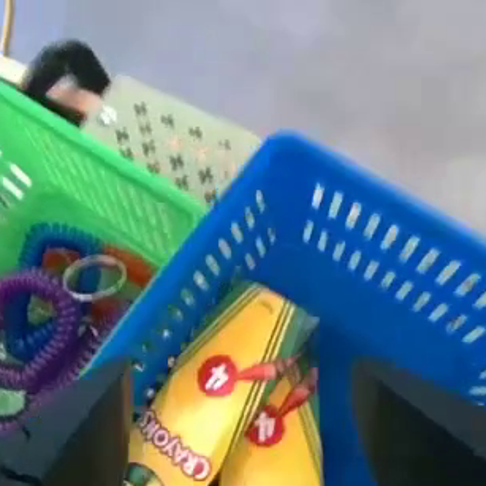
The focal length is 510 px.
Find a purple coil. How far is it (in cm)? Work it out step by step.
Pixel: (32, 282)
Opposite edges: (16, 388), (44, 273)
Span in the image = √((44 − 16)² + (388 − 273)²) = 118 px
Actual span ≈ 4.6 cm
Distance from the camera = focal length × actual span ÷ span in the image = 510 × 4.6 ÷ 118 = 19.9 cm
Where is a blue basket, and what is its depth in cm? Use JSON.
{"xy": [426, 301], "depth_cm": 18.2}
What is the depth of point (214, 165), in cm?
23.5
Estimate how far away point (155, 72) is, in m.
1.370
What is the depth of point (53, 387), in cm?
19.9
